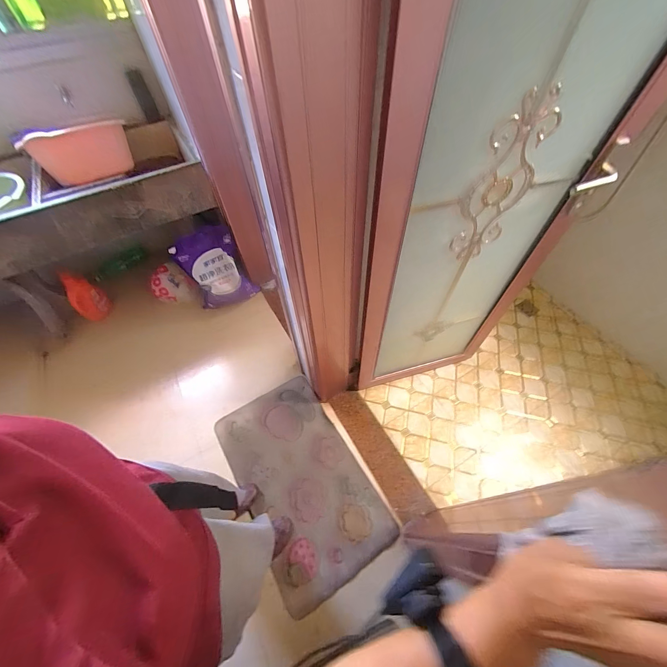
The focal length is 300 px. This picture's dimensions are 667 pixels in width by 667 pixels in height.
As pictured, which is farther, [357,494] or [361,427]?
[361,427]

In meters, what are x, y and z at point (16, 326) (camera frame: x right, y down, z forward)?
(-1.542, -0.035, 1.436)

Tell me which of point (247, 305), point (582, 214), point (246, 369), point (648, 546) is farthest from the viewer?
point (247, 305)

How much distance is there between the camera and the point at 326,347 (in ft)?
4.516

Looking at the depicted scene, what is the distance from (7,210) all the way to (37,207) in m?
0.087

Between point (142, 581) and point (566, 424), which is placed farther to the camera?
point (566, 424)

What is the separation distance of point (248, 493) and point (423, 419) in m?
0.805

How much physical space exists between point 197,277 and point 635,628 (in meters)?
1.661

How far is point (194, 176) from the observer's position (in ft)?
4.022

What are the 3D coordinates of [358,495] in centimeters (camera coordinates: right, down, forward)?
(9.9, 64.8, 117.9)

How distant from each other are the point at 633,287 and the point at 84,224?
8.100 feet

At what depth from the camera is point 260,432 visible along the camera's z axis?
52.09 inches

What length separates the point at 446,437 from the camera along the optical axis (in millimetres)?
1298

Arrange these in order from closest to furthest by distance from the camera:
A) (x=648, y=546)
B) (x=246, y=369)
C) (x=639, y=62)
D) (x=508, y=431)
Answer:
(x=648, y=546)
(x=639, y=62)
(x=508, y=431)
(x=246, y=369)

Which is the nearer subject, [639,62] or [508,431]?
[639,62]

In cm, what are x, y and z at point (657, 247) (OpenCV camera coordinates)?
(146.0, -38.7, 133.0)

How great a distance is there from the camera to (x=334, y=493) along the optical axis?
46.55 inches

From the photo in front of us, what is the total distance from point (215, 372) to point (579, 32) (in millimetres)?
1631

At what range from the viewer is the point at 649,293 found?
1.407 meters

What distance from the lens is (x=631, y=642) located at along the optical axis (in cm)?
18.7

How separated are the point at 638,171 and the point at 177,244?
2.009m

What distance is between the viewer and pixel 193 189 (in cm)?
126.2

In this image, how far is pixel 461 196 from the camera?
2.224 ft
